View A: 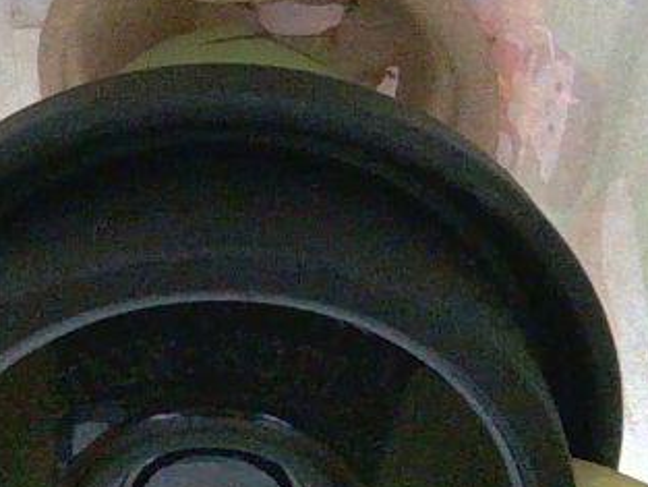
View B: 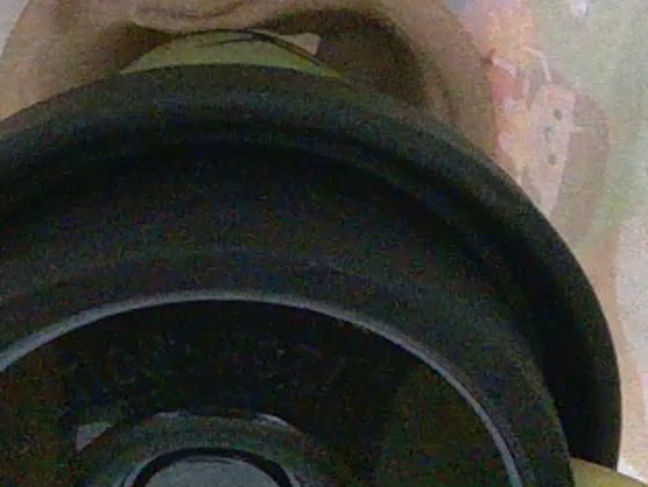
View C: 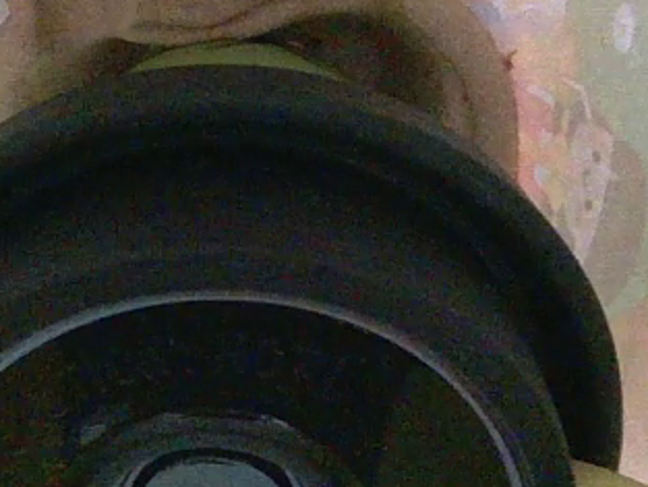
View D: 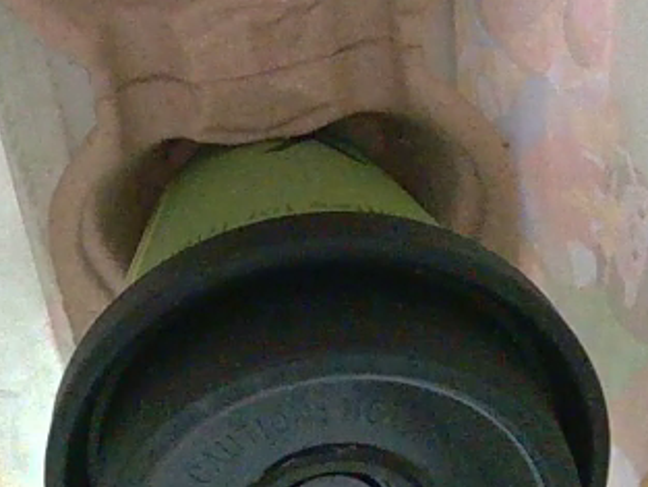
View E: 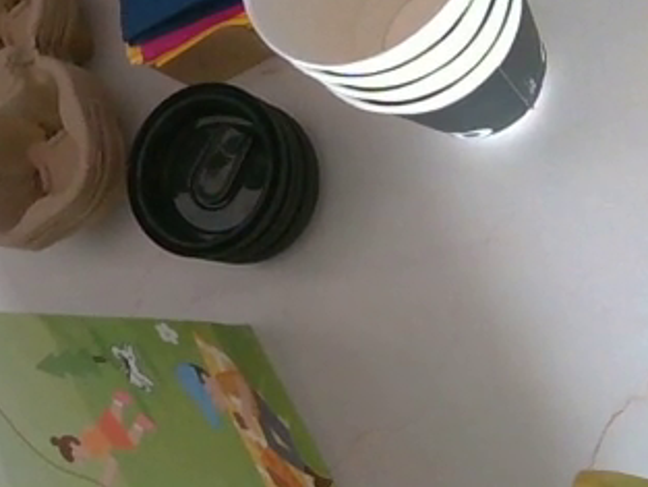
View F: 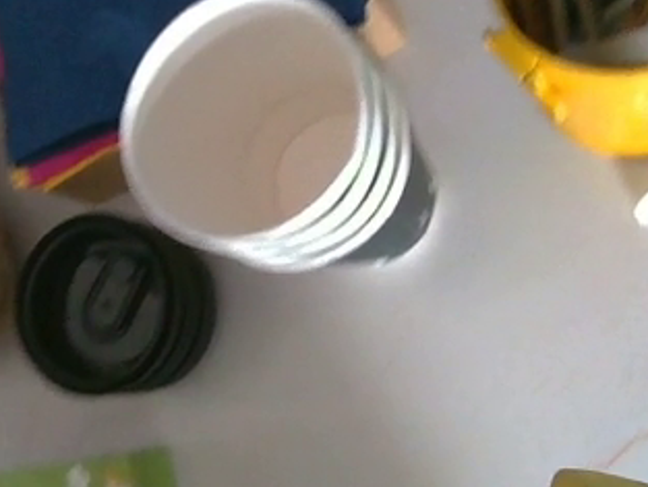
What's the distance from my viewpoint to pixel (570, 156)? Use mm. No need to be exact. 382 mm.
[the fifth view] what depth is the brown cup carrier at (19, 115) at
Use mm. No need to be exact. 488 mm.
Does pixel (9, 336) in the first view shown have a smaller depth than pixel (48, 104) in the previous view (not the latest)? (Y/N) Y.
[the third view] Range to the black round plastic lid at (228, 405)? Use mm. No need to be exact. 86 mm.
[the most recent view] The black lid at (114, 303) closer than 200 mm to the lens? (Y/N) N.
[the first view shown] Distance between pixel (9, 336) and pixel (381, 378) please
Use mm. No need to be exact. 35 mm.
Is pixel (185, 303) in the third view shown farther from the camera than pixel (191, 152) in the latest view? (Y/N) N.
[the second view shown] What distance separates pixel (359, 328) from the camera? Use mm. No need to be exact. 78 mm.
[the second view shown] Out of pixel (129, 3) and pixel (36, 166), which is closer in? Pixel (36, 166).
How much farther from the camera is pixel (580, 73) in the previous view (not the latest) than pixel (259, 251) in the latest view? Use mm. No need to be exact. 123 mm.
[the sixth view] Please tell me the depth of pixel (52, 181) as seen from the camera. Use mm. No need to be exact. 407 mm.
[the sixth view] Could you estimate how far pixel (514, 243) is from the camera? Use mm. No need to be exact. 385 mm.
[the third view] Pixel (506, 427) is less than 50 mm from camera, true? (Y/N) N.
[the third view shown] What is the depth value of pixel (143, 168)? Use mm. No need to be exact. 88 mm.
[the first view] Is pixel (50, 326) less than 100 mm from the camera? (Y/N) Y.
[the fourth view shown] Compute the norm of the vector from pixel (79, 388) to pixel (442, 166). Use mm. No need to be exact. 115 mm.
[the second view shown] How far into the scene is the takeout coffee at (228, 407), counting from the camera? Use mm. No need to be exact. 79 mm.
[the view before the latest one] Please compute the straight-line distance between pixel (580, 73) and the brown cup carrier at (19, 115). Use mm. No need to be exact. 323 mm.
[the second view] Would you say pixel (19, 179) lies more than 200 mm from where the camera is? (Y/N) N.
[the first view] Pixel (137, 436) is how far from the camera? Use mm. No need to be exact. 75 mm.
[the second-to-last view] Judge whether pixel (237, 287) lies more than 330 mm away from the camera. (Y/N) Y.
